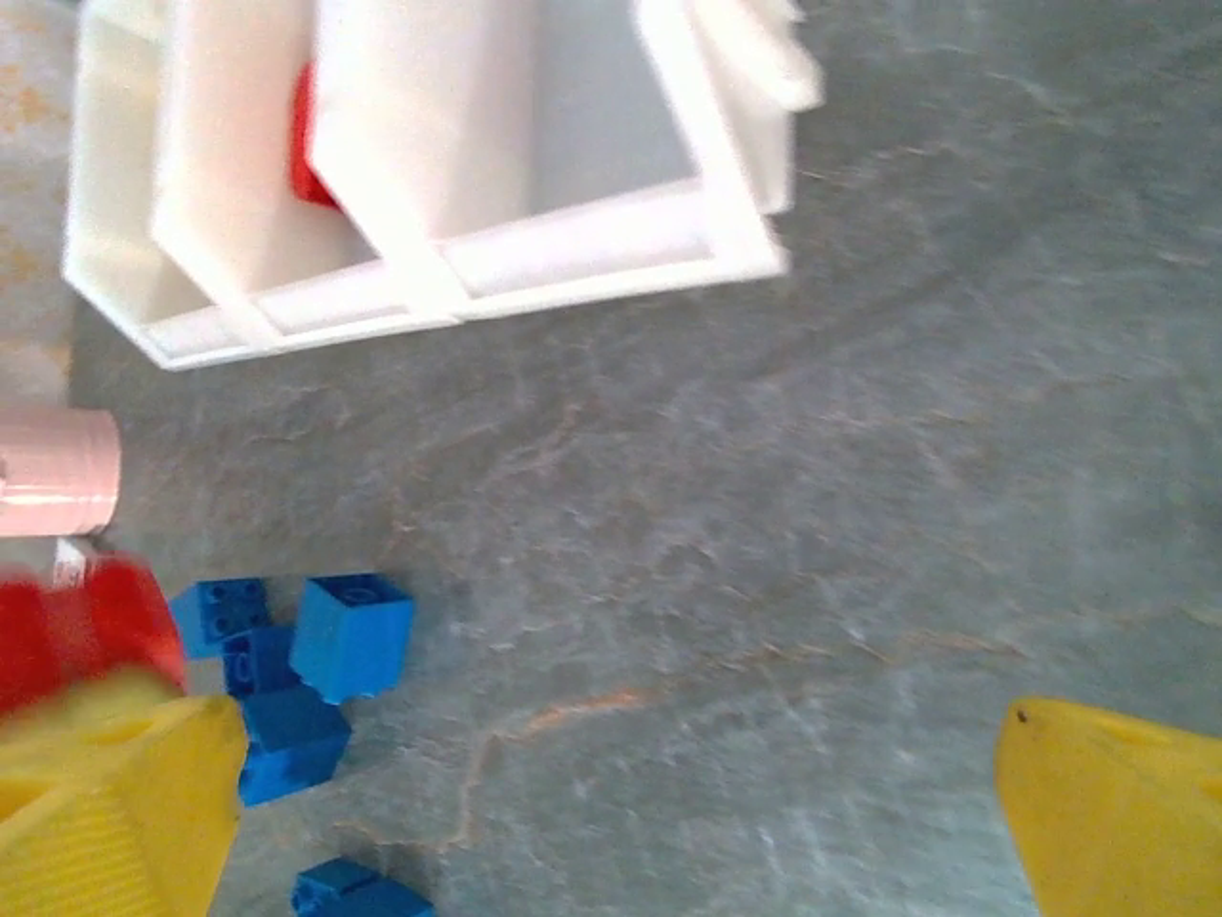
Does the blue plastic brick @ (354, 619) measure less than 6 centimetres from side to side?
Yep.

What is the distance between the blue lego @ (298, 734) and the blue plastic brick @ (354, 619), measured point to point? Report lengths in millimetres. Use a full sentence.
The distance of the blue lego @ (298, 734) from the blue plastic brick @ (354, 619) is about 71 millimetres.

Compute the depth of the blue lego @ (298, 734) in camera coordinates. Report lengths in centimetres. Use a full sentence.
From the lens, the blue lego @ (298, 734) is about 31.4 centimetres away.

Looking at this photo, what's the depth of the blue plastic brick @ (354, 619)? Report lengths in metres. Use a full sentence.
The z-distance from the camera to the blue plastic brick @ (354, 619) is 0.285 metres.

